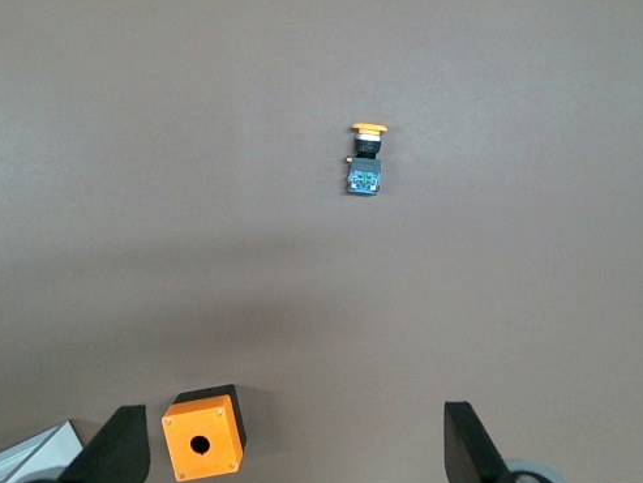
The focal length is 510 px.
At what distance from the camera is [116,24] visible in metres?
0.567

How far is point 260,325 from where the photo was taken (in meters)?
0.612

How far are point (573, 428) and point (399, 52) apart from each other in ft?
1.643

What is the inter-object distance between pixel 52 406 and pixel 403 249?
0.474 m

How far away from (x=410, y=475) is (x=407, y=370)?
0.454ft

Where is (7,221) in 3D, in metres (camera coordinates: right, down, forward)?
(-0.374, -0.024, 0.601)

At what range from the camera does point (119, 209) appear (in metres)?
0.596

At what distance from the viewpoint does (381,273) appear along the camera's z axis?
0.600 meters

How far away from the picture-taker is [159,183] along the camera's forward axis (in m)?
0.591

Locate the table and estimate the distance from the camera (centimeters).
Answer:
(294, 456), 63.4 centimeters

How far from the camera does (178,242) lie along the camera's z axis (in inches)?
23.62

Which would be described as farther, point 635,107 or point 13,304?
point 13,304

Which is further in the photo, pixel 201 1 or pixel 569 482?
pixel 569 482

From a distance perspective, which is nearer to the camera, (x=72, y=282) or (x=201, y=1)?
(x=201, y=1)

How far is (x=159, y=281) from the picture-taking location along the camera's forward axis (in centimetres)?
60.7

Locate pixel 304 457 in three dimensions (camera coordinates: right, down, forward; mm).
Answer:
(-21, 269, 634)

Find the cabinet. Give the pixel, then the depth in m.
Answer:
(204, 431), 0.563 m

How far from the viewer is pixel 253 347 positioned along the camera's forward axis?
2.020 feet

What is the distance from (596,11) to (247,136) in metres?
0.420
